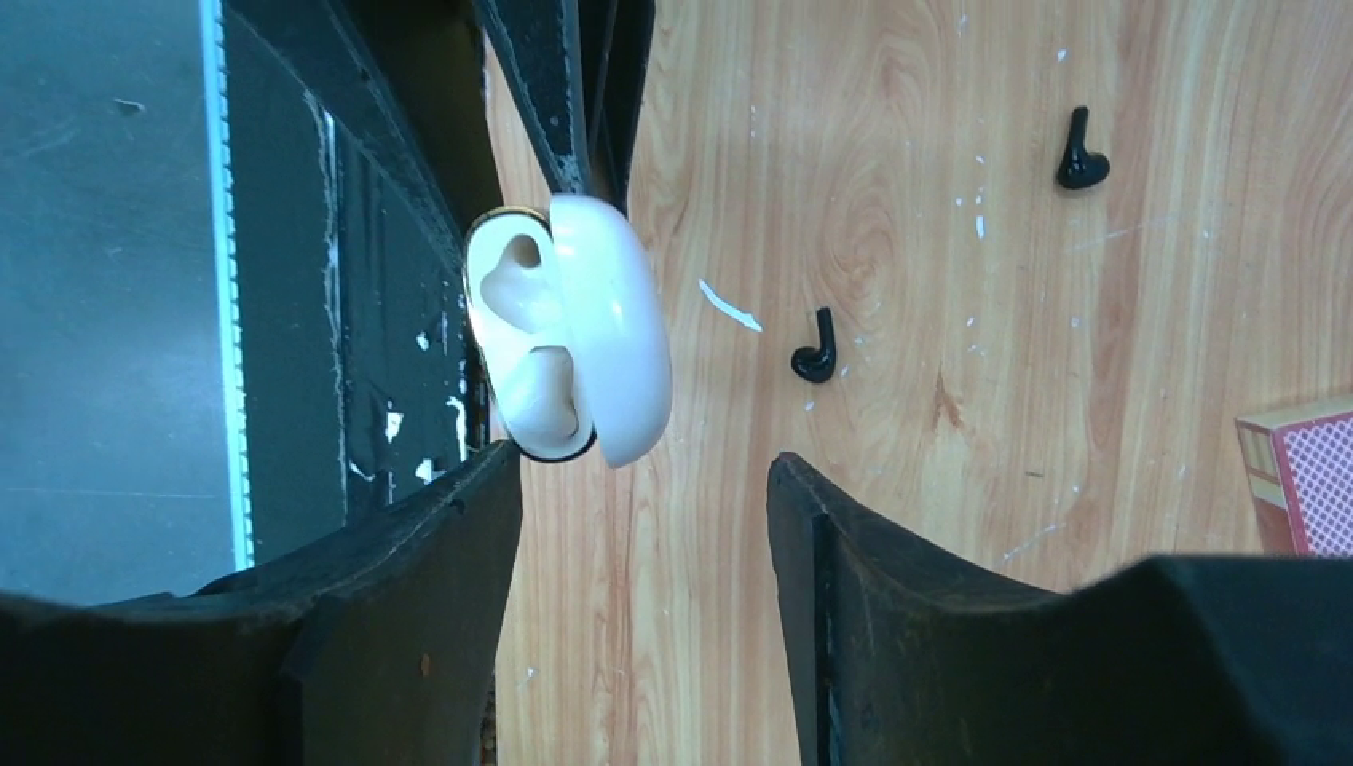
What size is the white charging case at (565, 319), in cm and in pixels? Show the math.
True span ≈ 4.7 cm
Opposite edges: (540, 212), (596, 443)
Apparent span = √((596 − 540)² + (443 − 212)²) = 238 px
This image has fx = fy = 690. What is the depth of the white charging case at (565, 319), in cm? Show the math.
Distance = focal length × true span ÷ apparent span = 690 × 4.7 ÷ 238 = 13.6 cm
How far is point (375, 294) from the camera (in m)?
0.32
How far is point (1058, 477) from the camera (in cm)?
28.3
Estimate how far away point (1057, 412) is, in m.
0.28
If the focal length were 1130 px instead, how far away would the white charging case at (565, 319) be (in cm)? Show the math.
Distance = focal length × true span ÷ apparent span = 1130 × 4.7 ÷ 238 = 22.3 cm
